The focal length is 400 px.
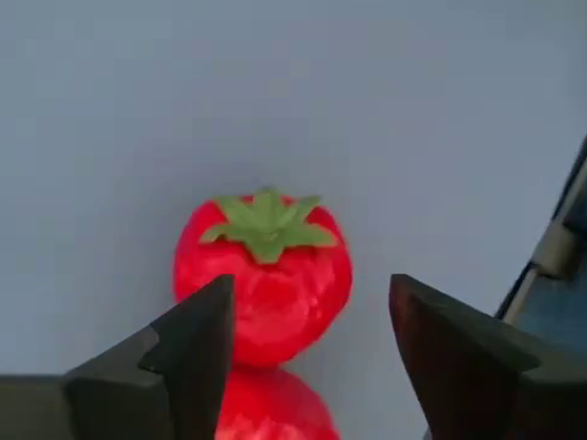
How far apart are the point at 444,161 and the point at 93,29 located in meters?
0.184

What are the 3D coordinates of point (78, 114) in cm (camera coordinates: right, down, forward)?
(-9.0, -4.5, 16.2)

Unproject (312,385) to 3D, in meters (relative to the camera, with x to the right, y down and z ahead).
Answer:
(0.010, 0.089, 0.212)

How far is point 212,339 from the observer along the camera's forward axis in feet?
0.254

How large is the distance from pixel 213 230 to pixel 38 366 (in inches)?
4.22

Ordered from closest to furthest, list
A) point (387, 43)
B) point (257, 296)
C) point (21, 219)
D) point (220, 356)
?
point (220, 356), point (257, 296), point (21, 219), point (387, 43)

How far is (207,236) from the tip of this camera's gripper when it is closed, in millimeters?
45

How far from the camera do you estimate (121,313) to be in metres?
0.175

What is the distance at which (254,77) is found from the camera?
184 millimetres

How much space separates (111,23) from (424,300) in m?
0.164

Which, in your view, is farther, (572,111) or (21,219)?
(572,111)

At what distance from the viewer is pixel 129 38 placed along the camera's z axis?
0.542 ft

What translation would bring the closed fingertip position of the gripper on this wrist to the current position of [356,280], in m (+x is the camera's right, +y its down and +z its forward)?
(0.029, 0.012, 0.104)

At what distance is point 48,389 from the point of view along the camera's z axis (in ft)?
0.111

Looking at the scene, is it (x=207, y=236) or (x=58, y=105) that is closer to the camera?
(x=207, y=236)

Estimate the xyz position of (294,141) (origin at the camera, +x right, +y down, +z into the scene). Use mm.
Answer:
(0, -38, 194)

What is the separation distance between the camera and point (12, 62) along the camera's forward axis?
0.152 meters

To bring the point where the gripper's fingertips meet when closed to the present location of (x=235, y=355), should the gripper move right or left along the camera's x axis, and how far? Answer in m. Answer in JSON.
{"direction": "left", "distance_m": 0.025}

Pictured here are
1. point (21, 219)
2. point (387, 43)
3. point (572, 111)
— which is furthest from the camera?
point (572, 111)

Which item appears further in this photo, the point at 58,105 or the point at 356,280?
the point at 356,280

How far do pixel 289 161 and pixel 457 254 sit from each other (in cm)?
11.5

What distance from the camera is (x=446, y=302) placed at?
8.5 centimetres

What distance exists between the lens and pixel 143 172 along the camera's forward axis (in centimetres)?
17.3

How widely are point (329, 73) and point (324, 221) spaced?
87mm

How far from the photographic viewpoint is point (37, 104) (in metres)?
0.156

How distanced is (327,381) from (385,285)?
0.061m

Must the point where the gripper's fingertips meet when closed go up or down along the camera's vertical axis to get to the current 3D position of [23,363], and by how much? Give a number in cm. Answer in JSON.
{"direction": "down", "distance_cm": 4.2}
